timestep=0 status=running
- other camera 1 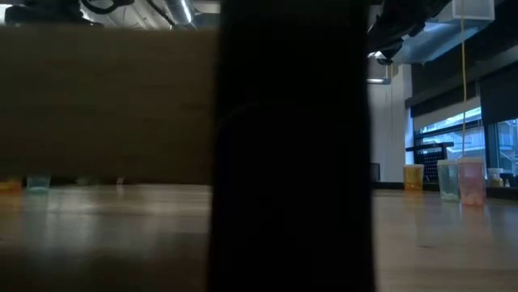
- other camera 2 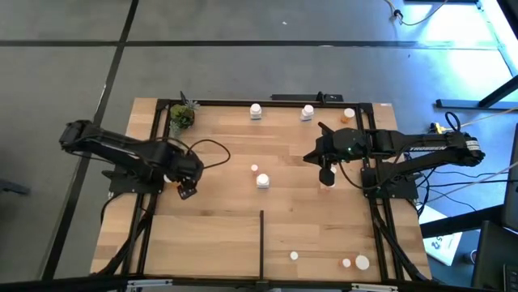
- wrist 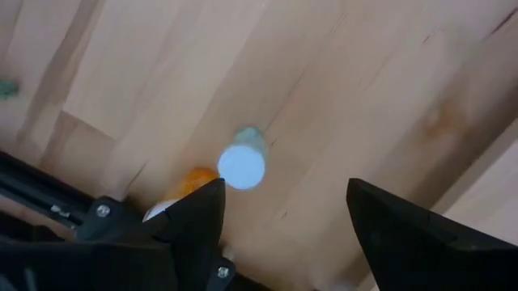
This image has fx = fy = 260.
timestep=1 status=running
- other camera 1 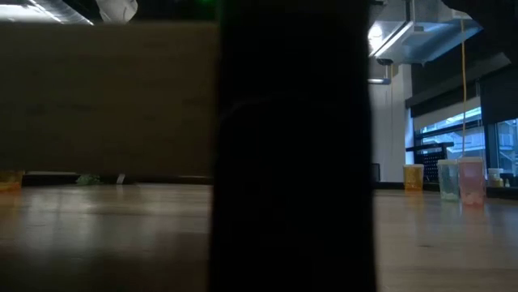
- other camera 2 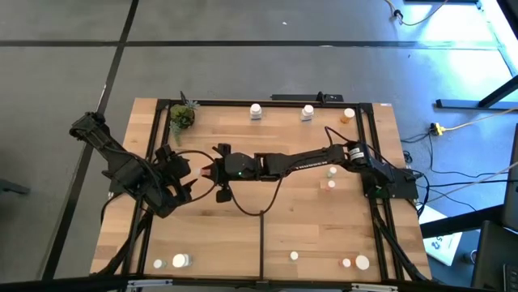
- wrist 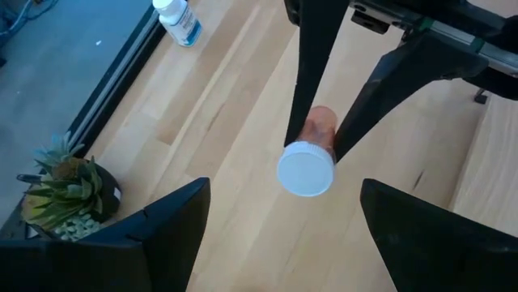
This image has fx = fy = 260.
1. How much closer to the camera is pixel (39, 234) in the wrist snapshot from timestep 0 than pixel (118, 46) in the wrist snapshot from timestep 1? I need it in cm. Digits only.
163
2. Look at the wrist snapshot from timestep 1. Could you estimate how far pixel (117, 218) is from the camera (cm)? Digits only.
39
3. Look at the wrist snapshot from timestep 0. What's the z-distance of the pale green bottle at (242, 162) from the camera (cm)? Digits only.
15
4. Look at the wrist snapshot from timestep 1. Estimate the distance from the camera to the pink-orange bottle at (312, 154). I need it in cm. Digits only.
12
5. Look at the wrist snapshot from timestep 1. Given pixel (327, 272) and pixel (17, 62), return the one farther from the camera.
pixel (17, 62)
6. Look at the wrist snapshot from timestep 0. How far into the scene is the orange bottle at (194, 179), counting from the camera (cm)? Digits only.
20
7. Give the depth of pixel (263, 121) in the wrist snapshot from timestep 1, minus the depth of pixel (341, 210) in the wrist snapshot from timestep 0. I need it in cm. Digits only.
16
